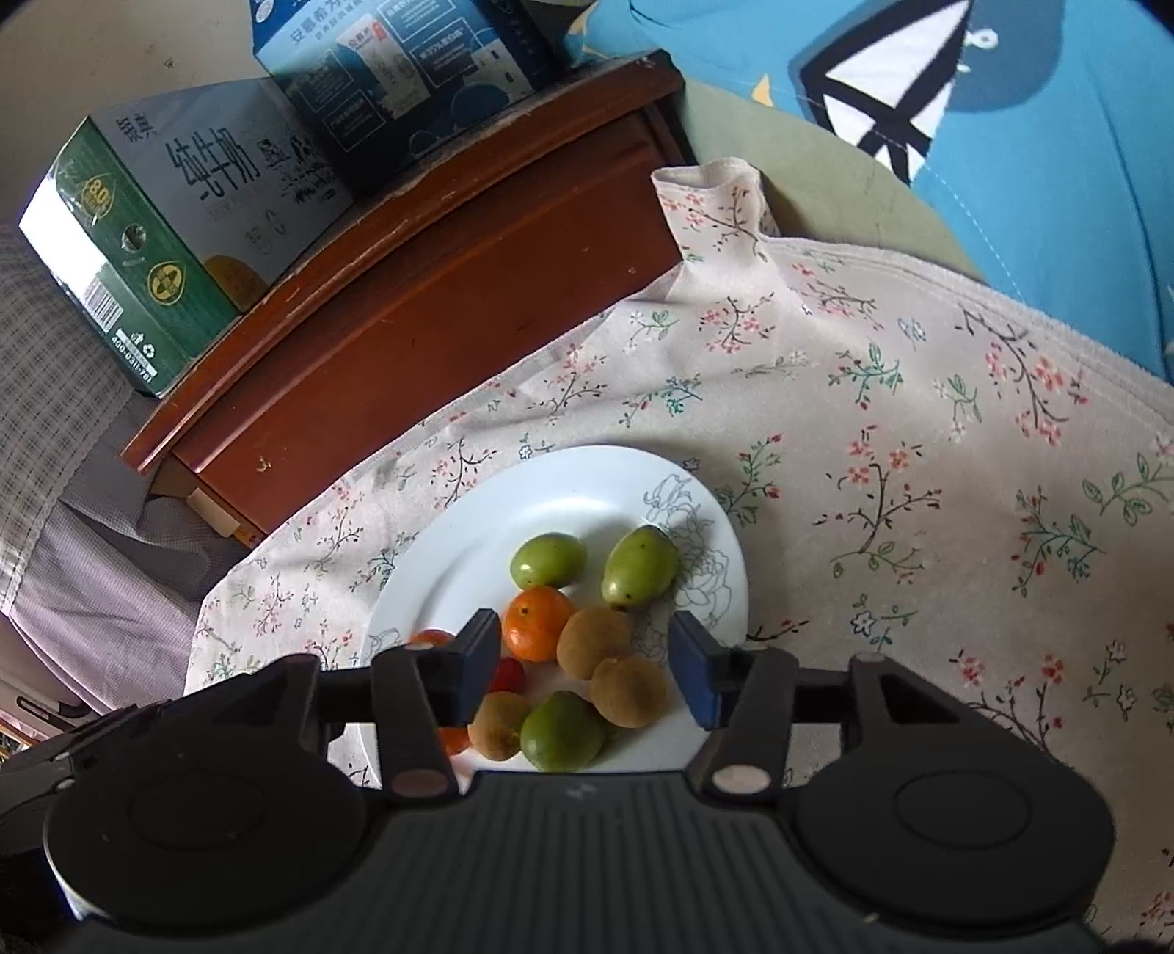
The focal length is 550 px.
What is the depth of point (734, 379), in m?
0.28
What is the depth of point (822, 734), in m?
0.16
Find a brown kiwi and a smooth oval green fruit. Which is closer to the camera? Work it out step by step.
Brown kiwi: pixel (495, 730), depth ≈ 19.6 cm
Smooth oval green fruit: pixel (552, 558), depth ≈ 23.8 cm
Depths: 19.6 < 23.8
Closer to the camera: brown kiwi
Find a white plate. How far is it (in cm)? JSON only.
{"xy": [596, 494], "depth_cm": 27.2}
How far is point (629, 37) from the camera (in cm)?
26.3
